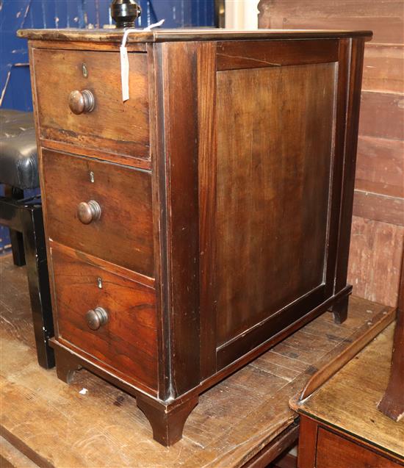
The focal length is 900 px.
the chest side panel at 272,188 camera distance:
178 cm
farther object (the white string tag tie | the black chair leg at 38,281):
the black chair leg
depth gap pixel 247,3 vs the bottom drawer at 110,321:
59 cm
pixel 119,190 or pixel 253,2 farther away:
pixel 253,2
